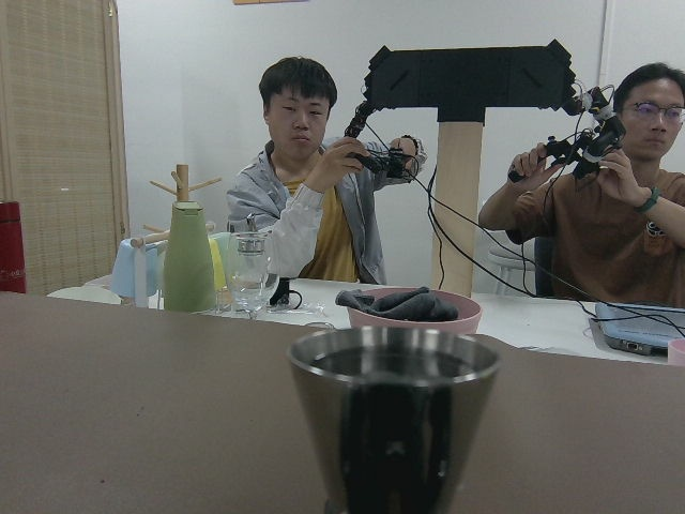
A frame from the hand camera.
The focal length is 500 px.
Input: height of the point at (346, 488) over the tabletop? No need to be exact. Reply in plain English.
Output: It's 4 cm up.
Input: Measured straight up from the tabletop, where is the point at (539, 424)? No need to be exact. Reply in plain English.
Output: Its height is 0 cm.
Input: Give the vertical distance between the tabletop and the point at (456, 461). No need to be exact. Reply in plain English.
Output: It's 5 cm up.
